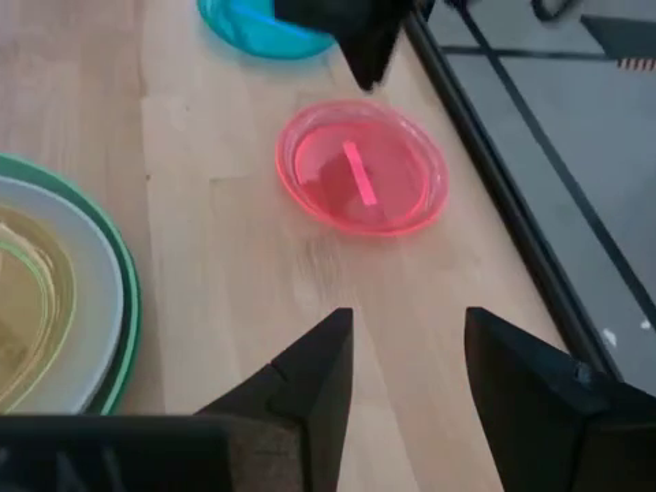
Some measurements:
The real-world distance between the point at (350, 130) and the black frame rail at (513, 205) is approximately 6.6 inches.
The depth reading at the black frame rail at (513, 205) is 15.5 inches.
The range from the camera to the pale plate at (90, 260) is 10.5 inches.
